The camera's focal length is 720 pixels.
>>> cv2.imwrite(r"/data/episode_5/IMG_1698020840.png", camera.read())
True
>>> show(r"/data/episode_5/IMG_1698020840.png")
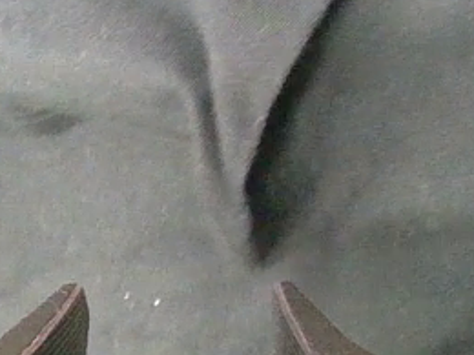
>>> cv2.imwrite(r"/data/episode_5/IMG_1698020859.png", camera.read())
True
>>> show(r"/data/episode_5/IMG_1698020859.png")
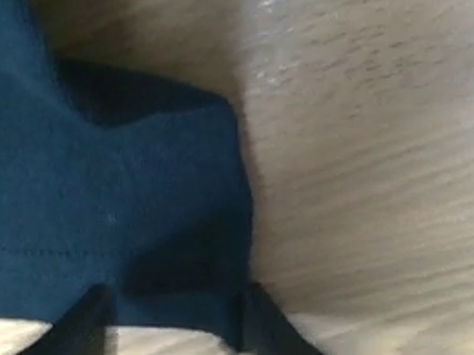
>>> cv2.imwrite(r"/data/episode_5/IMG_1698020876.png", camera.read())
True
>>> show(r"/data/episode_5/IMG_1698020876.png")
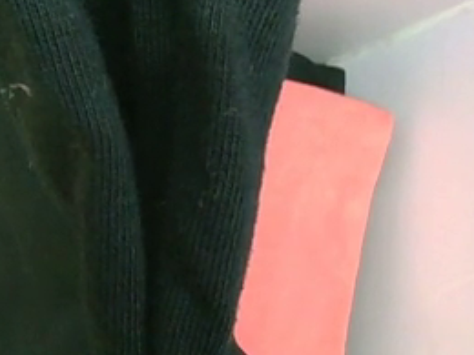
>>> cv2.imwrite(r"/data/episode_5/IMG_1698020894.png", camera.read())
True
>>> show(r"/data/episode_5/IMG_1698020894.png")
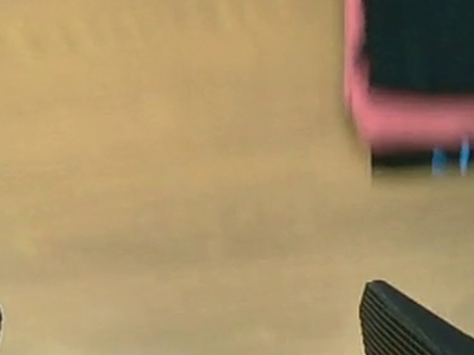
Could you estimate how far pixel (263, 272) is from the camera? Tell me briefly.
Looks like 17.8 inches.
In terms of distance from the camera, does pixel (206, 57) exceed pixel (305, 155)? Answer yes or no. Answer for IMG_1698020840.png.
no
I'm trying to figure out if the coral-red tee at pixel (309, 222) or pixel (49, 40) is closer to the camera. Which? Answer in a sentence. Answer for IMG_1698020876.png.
It looks like pixel (49, 40) is nearer.
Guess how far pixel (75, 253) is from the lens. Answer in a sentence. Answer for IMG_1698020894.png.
It's 18.6 inches away.
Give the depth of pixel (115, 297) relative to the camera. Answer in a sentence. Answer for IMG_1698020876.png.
Its depth is about 3.2 inches.
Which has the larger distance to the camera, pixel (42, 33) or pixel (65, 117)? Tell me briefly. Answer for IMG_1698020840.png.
Pixel (65, 117), by depth.
